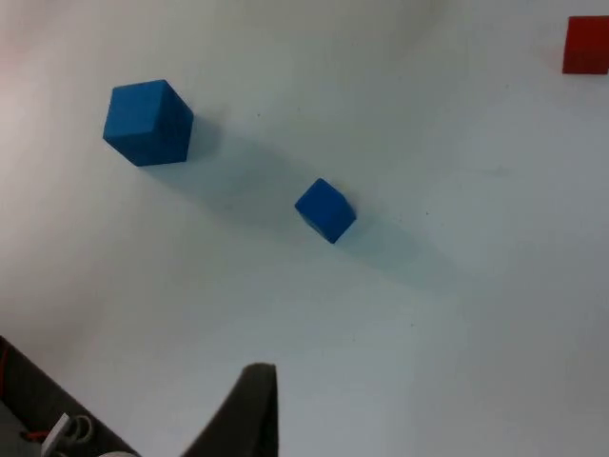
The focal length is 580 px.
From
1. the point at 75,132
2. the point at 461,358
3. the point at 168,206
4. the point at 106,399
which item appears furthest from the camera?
the point at 75,132

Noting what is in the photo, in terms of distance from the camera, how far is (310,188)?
41.6 cm

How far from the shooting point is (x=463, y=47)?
457mm

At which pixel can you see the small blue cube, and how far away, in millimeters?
(325,211), 405 millimeters

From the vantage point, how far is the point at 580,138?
15.72 inches

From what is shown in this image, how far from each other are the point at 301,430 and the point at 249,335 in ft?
0.253

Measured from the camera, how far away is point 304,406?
385mm

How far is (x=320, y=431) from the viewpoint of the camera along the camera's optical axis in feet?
1.232

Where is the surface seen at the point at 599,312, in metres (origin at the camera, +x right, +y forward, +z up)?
(0.179, 0.353, -0.041)

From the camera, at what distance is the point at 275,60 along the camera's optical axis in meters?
0.512

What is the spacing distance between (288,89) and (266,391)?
424mm

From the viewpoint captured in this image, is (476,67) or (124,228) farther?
(124,228)

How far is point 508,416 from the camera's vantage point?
0.346 metres

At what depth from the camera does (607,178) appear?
383 mm

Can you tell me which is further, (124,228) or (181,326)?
(124,228)

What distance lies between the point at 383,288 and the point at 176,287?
0.163 m

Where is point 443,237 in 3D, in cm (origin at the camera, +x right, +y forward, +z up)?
(9.7, 40.1, 0.5)

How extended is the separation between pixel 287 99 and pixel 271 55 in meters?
0.053
